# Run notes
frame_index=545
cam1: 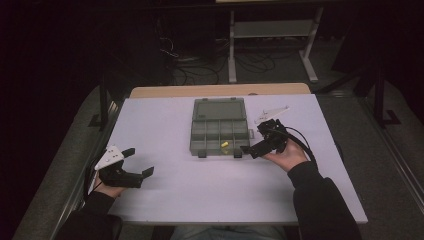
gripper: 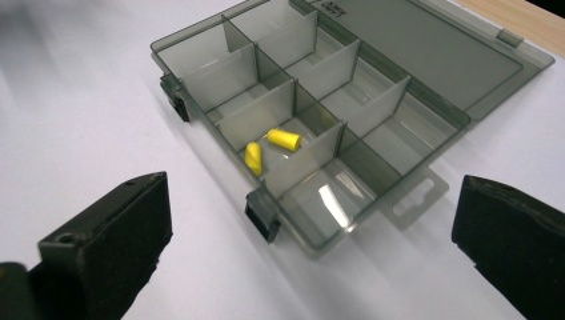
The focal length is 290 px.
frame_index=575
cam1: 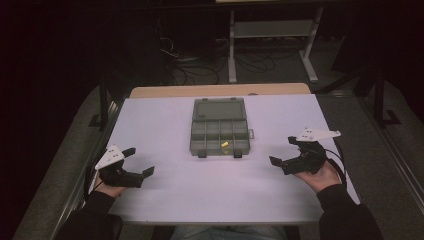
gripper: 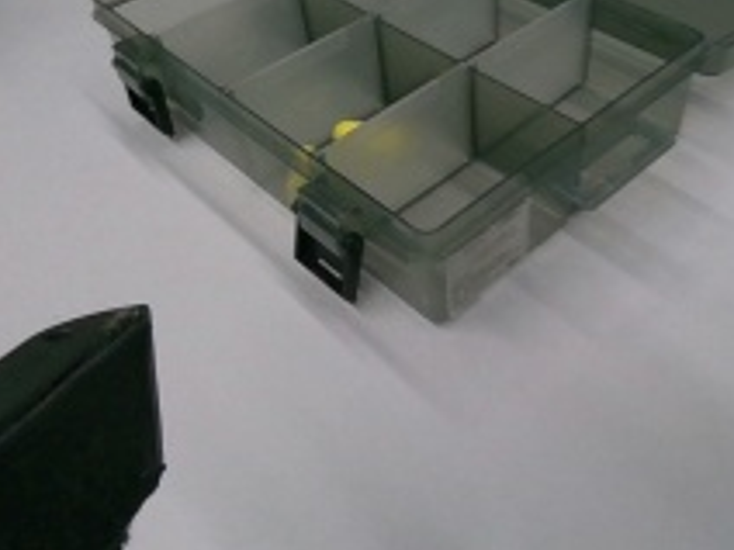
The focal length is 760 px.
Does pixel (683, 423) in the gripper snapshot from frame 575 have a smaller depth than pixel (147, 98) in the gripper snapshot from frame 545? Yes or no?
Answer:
yes
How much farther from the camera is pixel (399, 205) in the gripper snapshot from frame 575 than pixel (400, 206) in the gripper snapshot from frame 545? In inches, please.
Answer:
3.9 inches
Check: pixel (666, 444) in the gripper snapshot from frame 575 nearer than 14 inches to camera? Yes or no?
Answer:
yes
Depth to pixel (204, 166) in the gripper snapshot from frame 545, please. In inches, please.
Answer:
8.5 inches
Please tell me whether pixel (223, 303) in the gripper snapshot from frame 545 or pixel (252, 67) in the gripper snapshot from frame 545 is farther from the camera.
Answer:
pixel (252, 67) in the gripper snapshot from frame 545
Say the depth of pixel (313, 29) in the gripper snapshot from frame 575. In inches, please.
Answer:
12.2 inches
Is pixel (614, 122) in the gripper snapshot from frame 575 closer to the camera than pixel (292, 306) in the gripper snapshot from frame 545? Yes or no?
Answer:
no
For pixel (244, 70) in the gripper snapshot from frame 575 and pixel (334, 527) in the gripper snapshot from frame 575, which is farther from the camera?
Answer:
pixel (244, 70) in the gripper snapshot from frame 575
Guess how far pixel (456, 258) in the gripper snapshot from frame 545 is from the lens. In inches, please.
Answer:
7.0 inches
